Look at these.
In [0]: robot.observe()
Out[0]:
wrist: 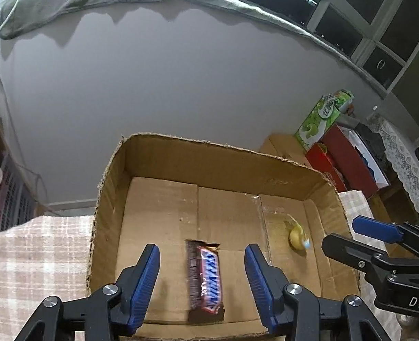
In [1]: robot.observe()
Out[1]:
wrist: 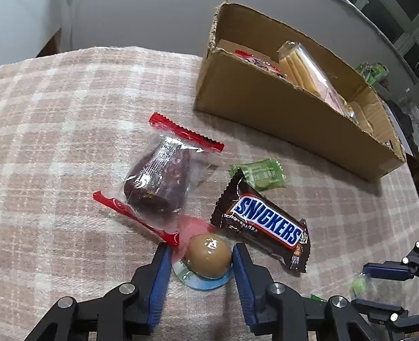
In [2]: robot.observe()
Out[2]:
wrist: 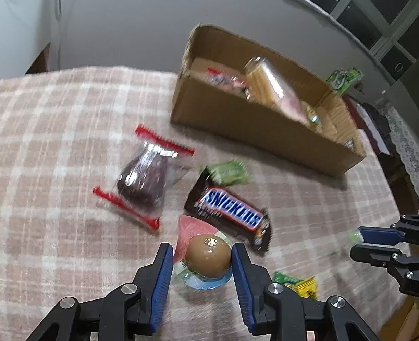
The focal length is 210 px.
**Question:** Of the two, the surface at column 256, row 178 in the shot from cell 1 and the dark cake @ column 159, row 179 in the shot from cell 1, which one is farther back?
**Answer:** the surface at column 256, row 178 in the shot from cell 1

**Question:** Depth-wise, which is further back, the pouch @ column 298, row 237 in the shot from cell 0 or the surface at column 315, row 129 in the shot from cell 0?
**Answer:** the surface at column 315, row 129 in the shot from cell 0

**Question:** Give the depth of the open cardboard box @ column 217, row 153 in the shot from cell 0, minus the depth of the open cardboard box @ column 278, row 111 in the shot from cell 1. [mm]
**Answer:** 60 millimeters

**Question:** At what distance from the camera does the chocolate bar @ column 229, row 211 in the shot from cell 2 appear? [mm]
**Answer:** 164 millimeters

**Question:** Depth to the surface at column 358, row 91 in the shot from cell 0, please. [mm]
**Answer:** 744 millimeters

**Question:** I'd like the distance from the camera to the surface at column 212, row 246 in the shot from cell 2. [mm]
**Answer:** 111 millimeters

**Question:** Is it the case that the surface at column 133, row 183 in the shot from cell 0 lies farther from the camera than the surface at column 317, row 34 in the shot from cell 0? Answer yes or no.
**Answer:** no

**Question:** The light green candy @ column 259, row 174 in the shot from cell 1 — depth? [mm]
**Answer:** 161 millimeters

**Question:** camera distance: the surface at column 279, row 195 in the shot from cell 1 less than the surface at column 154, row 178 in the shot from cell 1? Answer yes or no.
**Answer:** no

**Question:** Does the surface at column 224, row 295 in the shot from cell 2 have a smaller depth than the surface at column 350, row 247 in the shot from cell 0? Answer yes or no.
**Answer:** no

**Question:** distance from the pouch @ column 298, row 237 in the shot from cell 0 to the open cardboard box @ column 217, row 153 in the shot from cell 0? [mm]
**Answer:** 135 millimeters

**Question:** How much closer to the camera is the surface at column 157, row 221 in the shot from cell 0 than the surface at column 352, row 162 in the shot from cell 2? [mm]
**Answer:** 31 millimeters

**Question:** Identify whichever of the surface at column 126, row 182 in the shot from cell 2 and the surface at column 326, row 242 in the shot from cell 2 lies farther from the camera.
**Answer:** the surface at column 326, row 242 in the shot from cell 2

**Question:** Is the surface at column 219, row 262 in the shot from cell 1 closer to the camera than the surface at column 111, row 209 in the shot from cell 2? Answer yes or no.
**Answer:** yes

